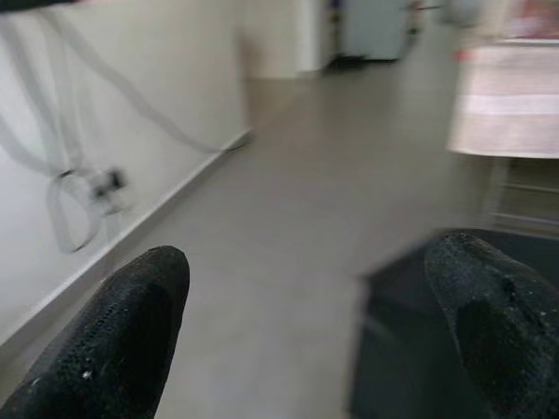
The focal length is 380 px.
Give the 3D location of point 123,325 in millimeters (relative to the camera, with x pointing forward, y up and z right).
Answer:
(67, -20, -27)

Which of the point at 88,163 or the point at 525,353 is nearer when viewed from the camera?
the point at 525,353

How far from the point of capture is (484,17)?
0.763 meters

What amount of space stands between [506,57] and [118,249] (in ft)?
4.008

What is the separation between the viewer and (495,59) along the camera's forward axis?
71.8cm

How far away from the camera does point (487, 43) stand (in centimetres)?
73.2

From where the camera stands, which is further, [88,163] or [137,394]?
[88,163]

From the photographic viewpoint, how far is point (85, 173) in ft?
3.741

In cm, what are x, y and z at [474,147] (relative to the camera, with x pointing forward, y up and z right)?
(81.2, 13.4, 42.0)

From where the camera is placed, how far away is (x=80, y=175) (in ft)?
3.699

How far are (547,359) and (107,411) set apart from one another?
71 millimetres

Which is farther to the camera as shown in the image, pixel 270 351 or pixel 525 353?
pixel 270 351

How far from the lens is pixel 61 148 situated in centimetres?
105.2

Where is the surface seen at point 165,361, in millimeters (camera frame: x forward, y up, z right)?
(79, -32, -24)

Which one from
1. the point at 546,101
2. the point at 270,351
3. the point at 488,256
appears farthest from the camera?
the point at 270,351

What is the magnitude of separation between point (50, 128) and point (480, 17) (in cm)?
107.3

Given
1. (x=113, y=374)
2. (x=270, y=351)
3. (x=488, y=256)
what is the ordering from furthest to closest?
1. (x=270, y=351)
2. (x=488, y=256)
3. (x=113, y=374)

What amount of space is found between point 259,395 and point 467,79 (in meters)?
0.817

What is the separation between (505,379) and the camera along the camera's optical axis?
69 millimetres

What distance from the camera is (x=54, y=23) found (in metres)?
0.972

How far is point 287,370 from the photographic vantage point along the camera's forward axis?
0.914 meters

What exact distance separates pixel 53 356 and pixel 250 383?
92.7 centimetres
